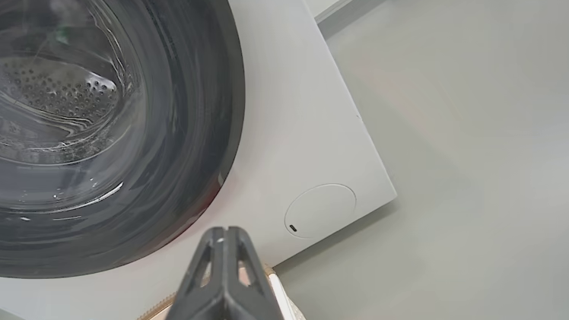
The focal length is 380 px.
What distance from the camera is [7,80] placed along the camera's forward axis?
0.407 m

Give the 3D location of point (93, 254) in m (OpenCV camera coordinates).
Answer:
(-0.251, 0.121, 0.455)

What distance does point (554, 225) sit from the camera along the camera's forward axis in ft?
1.579

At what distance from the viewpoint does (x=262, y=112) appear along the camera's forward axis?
0.454m

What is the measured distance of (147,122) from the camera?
1.408 feet

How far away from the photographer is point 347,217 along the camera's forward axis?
1.905 feet

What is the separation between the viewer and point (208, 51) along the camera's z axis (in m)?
0.386

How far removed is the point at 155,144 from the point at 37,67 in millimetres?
153

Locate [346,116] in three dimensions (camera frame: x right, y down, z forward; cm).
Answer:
(7.5, -5.2, 49.3)

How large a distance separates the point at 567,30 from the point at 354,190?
482 mm

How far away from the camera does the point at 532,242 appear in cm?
47.9

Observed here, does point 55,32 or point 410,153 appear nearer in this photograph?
point 55,32

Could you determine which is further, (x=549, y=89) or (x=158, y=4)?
(x=549, y=89)

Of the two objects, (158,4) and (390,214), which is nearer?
(158,4)

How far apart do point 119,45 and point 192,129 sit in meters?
0.113

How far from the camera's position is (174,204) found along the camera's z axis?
1.470 feet

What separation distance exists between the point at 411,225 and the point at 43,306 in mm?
585

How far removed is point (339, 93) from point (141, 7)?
23.5 cm

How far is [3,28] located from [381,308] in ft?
1.841

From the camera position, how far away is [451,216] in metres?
0.565

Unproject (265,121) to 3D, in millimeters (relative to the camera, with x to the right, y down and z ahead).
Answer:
(-24, -44, 461)
